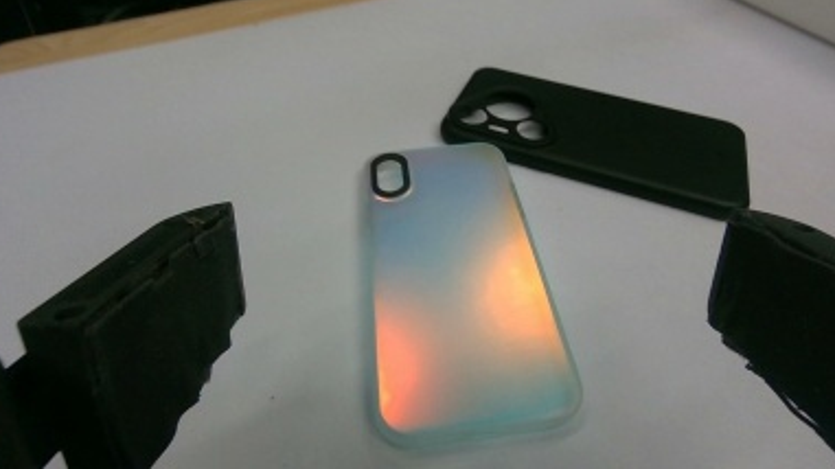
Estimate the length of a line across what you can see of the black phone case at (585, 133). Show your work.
Actual size ≈ 16.1 cm
Opposite edges: (457, 99), (747, 177)
Apparent size = √((747 - 457)² + (177 - 99)²) = 300 px
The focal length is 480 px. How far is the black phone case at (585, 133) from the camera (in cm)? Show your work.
Distance from the camera = focal length · actual size / apparent size = 480 · 16.1 / 300 = 25.8 cm
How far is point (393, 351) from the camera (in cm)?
18.6
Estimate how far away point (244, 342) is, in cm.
18.9
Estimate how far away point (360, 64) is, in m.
0.331
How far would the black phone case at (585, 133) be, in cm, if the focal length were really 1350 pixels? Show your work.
Distance from the camera = focal length · actual size / apparent size = 1350 · 16.1 / 300 = 72.5 cm
